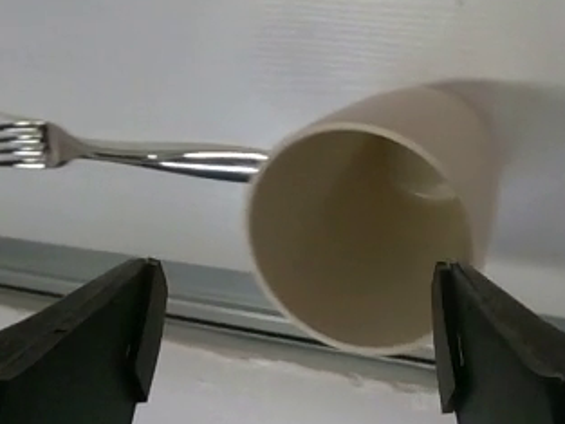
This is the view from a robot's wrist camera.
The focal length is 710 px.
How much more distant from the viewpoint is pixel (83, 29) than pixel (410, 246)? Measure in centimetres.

~8.0 cm

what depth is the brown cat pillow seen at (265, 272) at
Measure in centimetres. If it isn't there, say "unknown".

unknown

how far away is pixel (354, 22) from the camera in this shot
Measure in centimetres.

~29.9 cm

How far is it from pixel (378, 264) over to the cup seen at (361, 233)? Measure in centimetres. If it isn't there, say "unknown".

~1.5 cm

